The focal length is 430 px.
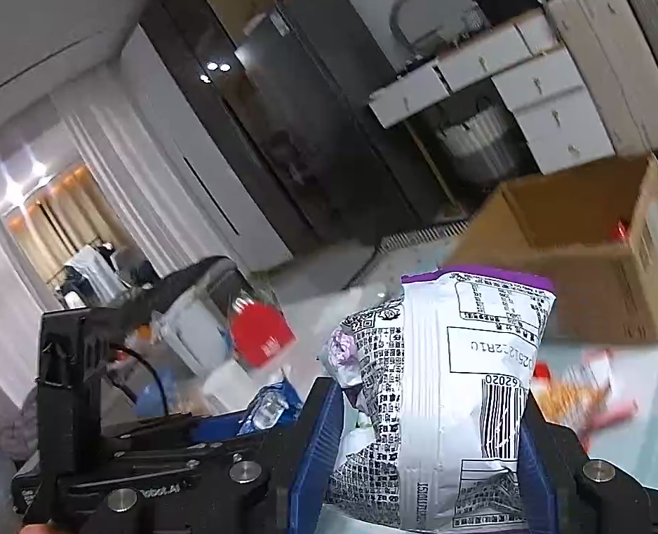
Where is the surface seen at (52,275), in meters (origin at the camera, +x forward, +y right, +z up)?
(4.424, -3.400, -0.059)

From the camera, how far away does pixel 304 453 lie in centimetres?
8.5

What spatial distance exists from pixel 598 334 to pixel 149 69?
3974mm

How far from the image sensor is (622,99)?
1.362 metres

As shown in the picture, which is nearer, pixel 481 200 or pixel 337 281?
pixel 481 200

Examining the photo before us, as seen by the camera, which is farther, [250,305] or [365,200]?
[365,200]

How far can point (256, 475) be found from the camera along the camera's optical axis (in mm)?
77

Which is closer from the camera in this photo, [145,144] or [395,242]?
[395,242]

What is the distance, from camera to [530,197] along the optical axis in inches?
19.70

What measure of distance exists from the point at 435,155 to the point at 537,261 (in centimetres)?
204.2

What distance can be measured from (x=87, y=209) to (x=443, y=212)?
4201 millimetres

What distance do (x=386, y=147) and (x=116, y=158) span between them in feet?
8.857

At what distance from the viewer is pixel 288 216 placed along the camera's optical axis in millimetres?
3382

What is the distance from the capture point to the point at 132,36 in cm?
321.4

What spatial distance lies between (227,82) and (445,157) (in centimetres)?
169.4

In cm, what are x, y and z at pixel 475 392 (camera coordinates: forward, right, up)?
(9.6, 3.5, -3.0)

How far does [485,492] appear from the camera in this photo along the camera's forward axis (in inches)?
3.56

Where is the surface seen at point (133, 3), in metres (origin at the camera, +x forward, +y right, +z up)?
(2.843, -1.760, 2.162)

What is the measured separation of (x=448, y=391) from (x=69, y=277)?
541.2cm

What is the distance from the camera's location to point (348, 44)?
232.2 centimetres

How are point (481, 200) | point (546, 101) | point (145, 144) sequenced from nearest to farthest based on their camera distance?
point (546, 101), point (481, 200), point (145, 144)

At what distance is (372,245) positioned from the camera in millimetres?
2797

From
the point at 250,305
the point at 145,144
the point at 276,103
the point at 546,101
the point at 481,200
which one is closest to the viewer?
the point at 250,305
